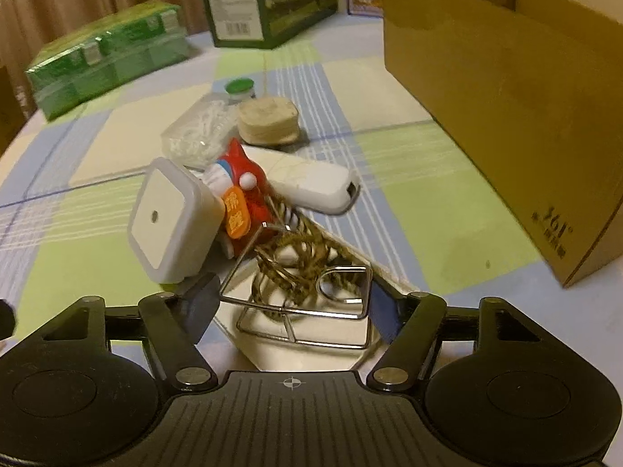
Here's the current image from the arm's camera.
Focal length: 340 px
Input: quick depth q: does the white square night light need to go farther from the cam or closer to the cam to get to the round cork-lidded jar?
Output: Farther.
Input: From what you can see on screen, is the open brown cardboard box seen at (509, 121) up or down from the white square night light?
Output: Up.
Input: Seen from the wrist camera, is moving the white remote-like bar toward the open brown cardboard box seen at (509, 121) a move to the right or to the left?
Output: Right.
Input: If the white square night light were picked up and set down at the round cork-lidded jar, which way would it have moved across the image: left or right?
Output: Right.
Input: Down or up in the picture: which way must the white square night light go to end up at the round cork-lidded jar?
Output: Up.
